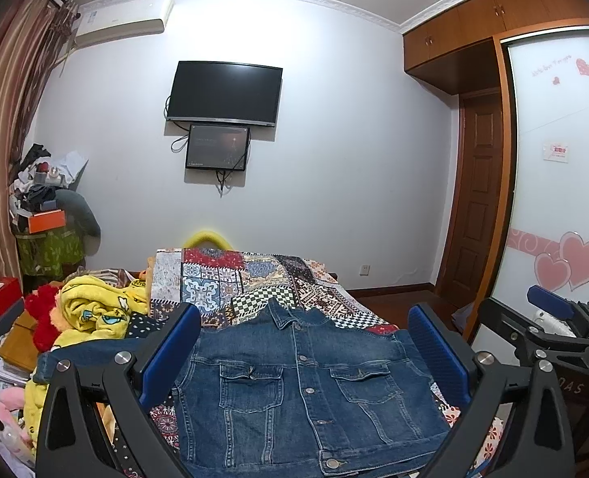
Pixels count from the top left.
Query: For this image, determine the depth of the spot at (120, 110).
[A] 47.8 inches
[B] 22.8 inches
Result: A
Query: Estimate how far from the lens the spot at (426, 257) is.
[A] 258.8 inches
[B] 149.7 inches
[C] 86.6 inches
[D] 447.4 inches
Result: C
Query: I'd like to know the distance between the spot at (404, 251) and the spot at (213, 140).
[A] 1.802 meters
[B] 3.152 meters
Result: A
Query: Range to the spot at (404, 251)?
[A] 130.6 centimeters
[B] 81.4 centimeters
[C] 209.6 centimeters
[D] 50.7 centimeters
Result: C
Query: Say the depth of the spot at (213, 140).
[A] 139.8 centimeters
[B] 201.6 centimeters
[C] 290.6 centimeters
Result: A
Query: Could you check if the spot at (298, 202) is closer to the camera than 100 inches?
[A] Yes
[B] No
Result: A
